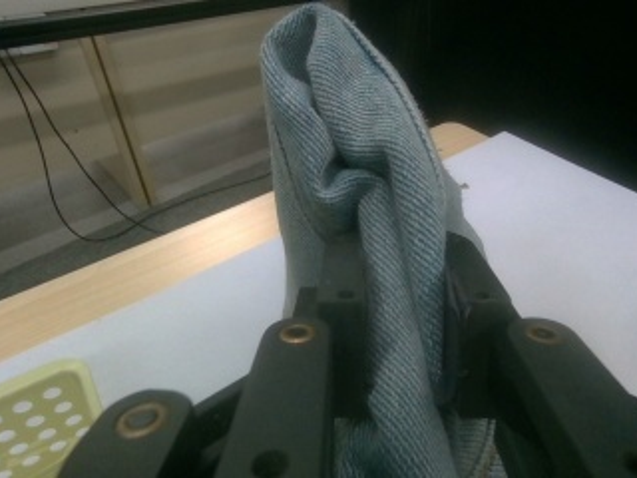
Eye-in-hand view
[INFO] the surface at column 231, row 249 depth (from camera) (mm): 485
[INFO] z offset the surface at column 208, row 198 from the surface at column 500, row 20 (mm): 554
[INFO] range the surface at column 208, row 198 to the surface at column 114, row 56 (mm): 548
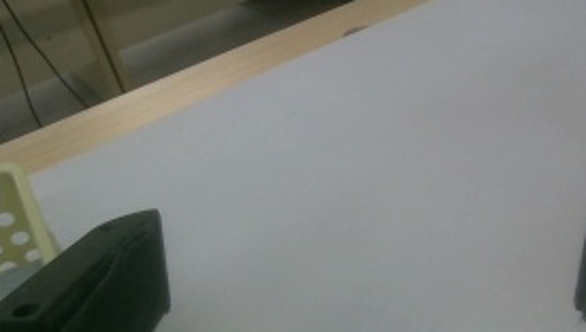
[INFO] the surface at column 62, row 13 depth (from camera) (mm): 1294
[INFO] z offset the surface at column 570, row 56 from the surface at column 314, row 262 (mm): 151
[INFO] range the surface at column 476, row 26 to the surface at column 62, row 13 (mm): 1163
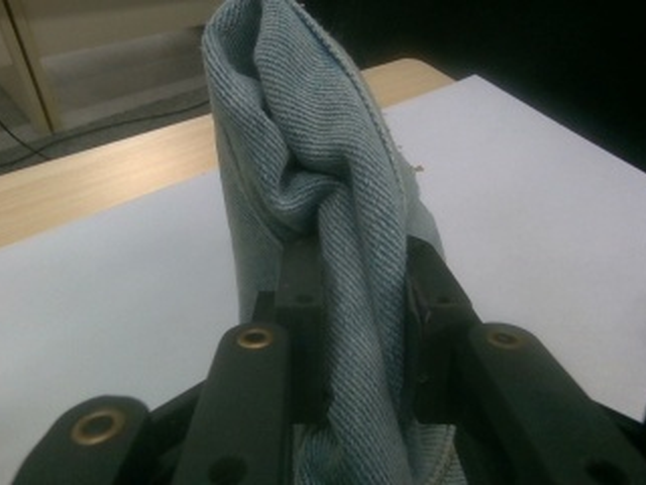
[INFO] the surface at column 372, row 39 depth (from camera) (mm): 1303
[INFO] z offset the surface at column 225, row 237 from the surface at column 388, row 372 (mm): 234
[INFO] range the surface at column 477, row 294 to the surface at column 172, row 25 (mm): 1411
